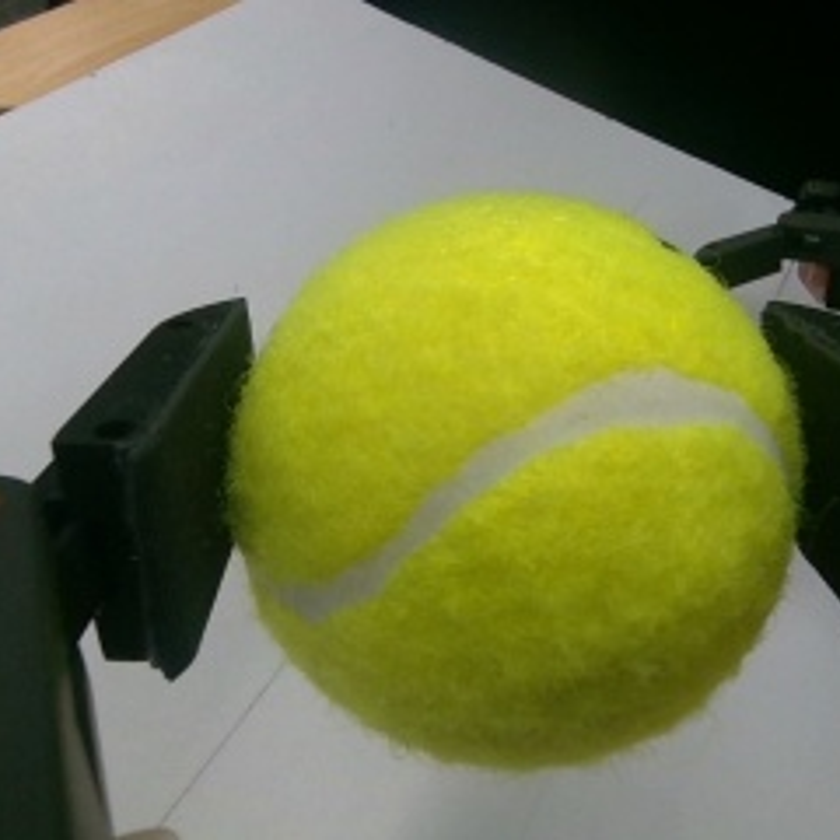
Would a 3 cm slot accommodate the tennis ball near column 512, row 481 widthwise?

no

